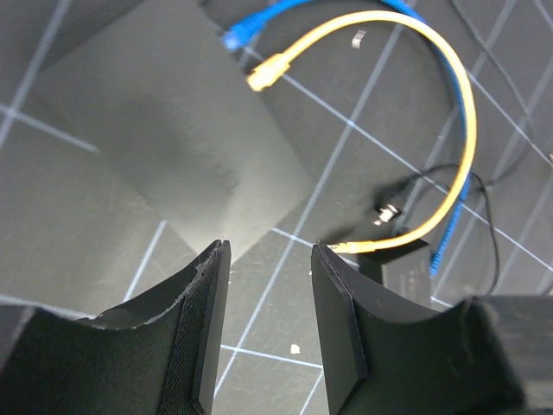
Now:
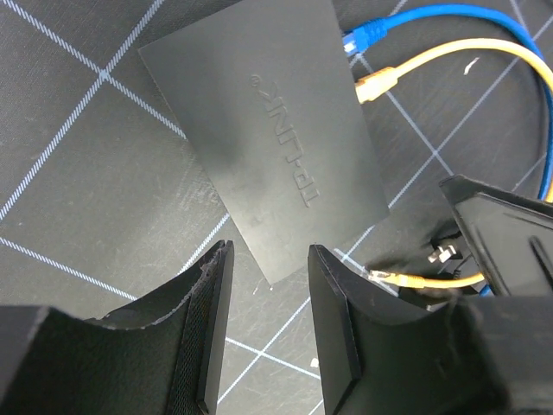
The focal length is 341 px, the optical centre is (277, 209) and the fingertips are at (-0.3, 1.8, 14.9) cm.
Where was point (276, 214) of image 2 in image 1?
[204, 206]
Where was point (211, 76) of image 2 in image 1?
[105, 92]
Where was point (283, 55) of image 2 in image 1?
[168, 62]
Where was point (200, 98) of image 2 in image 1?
[101, 113]
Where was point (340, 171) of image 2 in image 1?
[255, 155]
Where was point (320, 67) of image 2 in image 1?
[205, 65]
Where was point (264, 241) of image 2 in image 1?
[199, 234]
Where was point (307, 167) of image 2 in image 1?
[221, 157]
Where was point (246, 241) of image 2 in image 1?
[186, 240]
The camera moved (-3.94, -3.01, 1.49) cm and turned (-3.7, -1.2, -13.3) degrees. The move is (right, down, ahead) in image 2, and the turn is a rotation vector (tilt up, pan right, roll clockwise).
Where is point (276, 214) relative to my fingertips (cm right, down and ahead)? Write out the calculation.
Same point in image 1: (204, 206)
Lens distortion: small
Without the rotation = (204, 206) rotated by (3.7, 1.2, 13.3) degrees = (216, 168)
Disparity in x = 216 - 276 = -60 px
Pixels from centre = 216 - 277 = -61 px
Depth = (focal length · move right - pixels from centre · move ahead) / disparity = (341 · (-3.94) - (-61) · 1.49) / (-60) = (-1343.54 - (-90.89)) / (-60) = -1252.65 / (-60) = 20.9 cm
Right of the camera = (x - centre x) · depth / focal length = (276 - 277) · 20.9 / 341 = -0.1 cm
Down from the camera = (y - centre y) · depth / focal length = (214 - 209) · 20.9 / 341 = 0.3 cm
Offset = (right, down, depth) - fingertips = (-0.1, 0.3, 20.9) - (-0.3, 1.8, 14.9) = (0.2, -1.5, 6.0) cm
Between the fingers? no
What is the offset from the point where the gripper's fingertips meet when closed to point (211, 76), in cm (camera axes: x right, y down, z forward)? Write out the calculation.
Same point in image 1: (105, 92)
Lens distortion: small
Without the rotation = (105, 92) rotated by (3.7, 1.2, 13.3) degrees = (144, 31)
Disparity in x = 144 - 211 = -67 px
Pixels from centre = 144 - 277 = -133 px
Depth = (focal length · move right - pixels from centre · move ahead) / disparity = (341 · (-3.94) - (-133) · 1.49) / (-67) = (-1343.54 - (-198.17)) / (-67) = -1145.37 / (-67) = 17.1 cm
Right of the camera = (x - centre x) · depth / focal length = (211 - 277) · 17.1 / 341 = -3.3 cm
Down from the camera = (y - centre y) · depth / focal length = (76 - 209) · 17.1 / 341 = -6.7 cm
Offset = (right, down, depth) - fingertips = (-3.3, -6.7, 17.1) - (-0.3, 1.8, 14.9) = (-3.0, -8.5, 2.2) cm
Between the fingers? no
